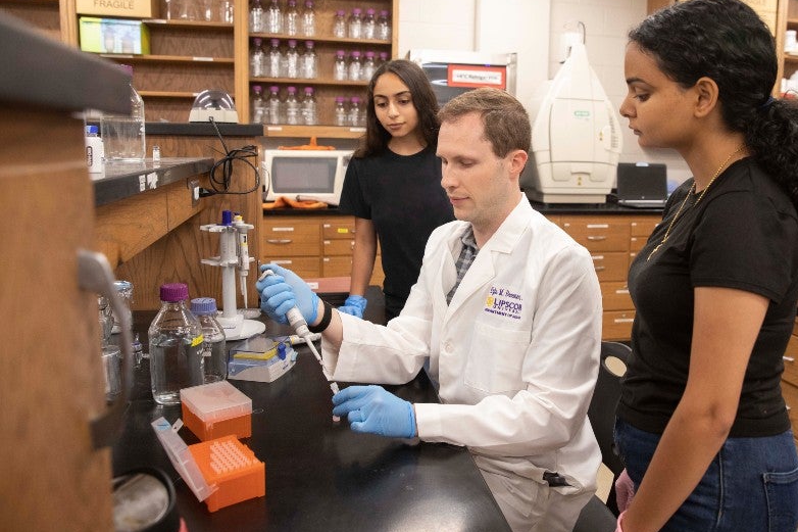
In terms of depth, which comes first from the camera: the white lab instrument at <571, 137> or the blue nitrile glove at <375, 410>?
The blue nitrile glove is closest.

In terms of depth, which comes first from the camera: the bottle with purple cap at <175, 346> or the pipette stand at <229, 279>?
The bottle with purple cap is closest.

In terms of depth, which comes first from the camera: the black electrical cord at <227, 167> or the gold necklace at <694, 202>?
The gold necklace is closest.

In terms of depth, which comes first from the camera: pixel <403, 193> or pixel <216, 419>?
Pixel <216, 419> is closest.

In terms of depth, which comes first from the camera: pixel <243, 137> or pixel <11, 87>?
Pixel <11, 87> is closest.

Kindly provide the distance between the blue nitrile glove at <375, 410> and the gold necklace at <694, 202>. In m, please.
About 0.68m, straight-line.

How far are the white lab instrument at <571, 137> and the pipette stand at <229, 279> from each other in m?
Somewhere around 2.71m.

